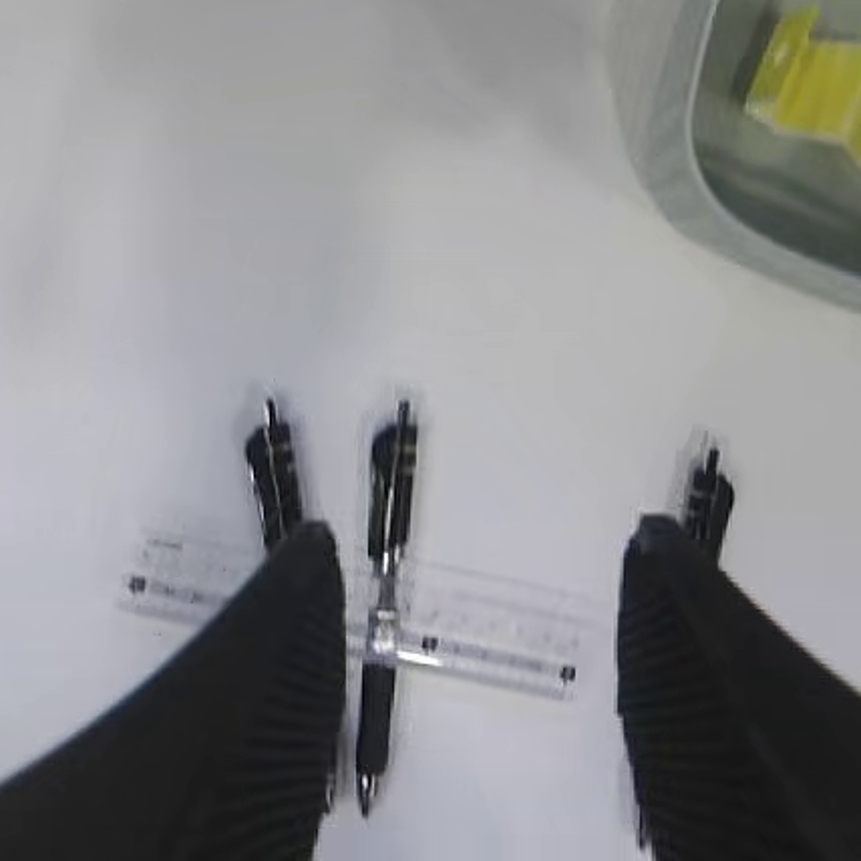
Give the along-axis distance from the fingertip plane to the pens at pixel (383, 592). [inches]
About 7.0 inches
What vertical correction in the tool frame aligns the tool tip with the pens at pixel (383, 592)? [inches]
Down: 5.8 inches
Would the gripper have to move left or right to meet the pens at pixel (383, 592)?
Left
